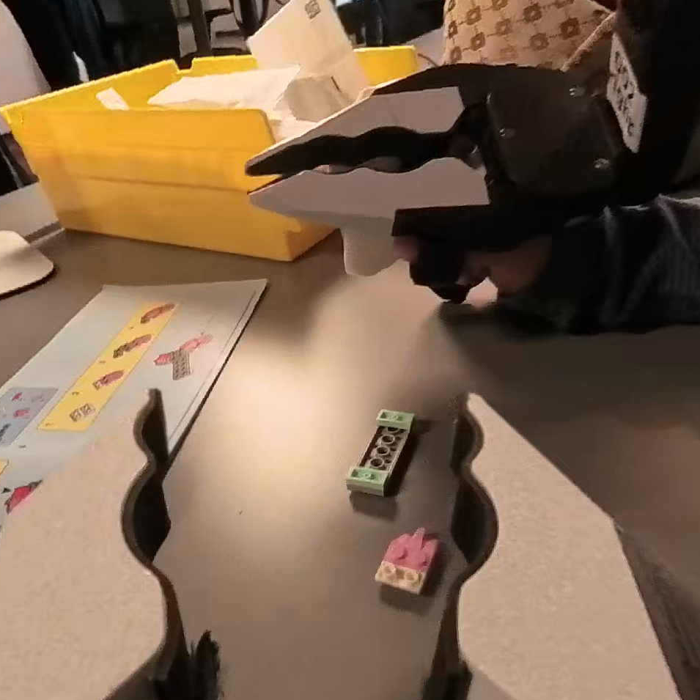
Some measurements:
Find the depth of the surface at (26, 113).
Roughly 0.501 m.
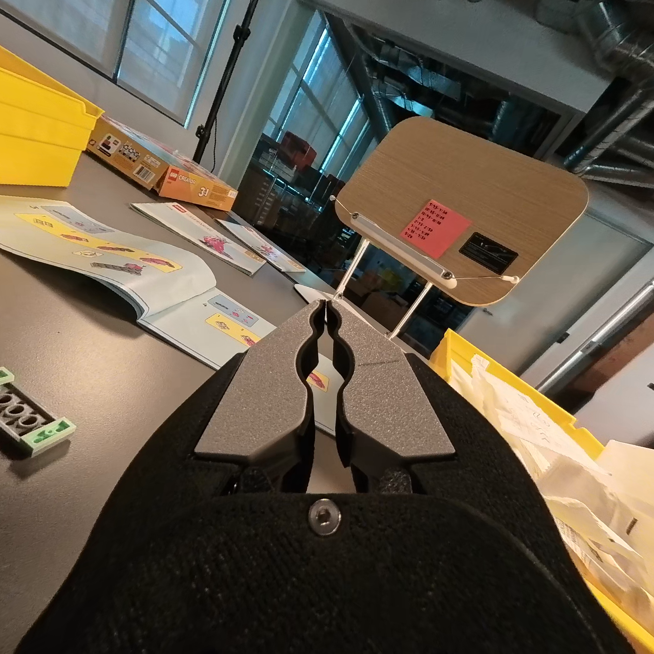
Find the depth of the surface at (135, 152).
Roughly 0.488 m.
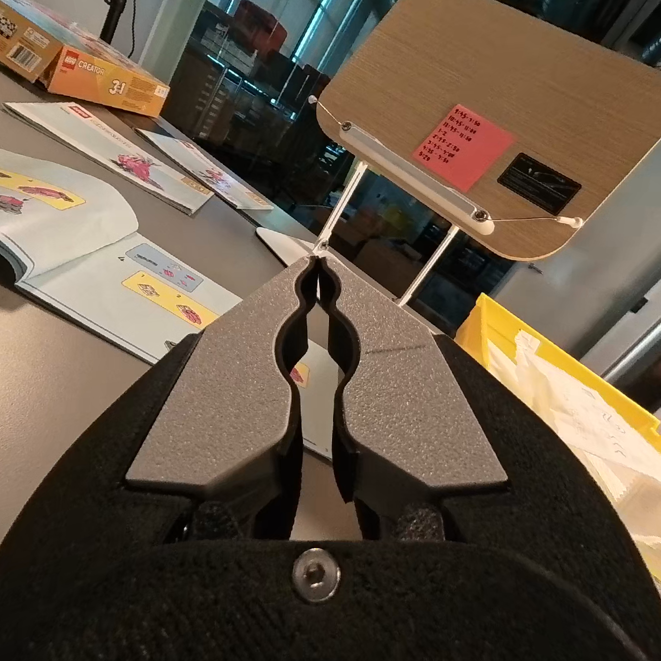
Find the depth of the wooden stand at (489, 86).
Roughly 0.432 m.
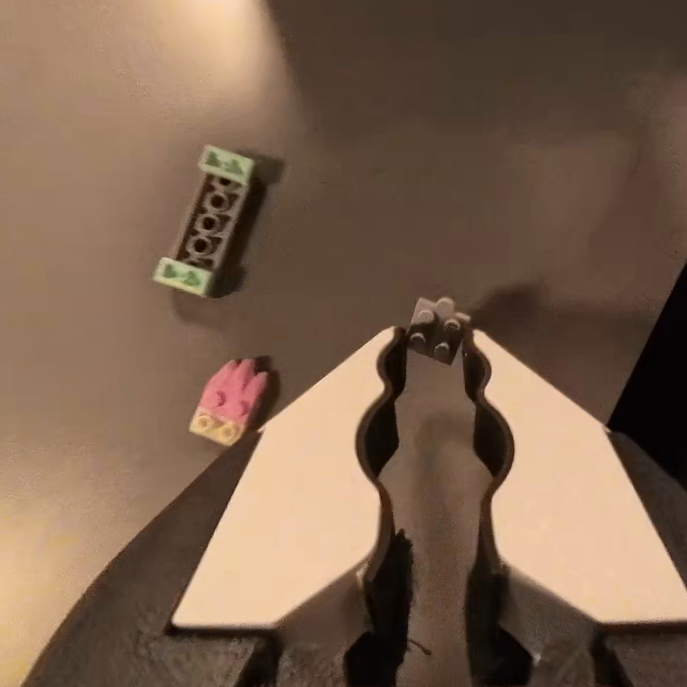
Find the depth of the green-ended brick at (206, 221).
Roughly 0.185 m.
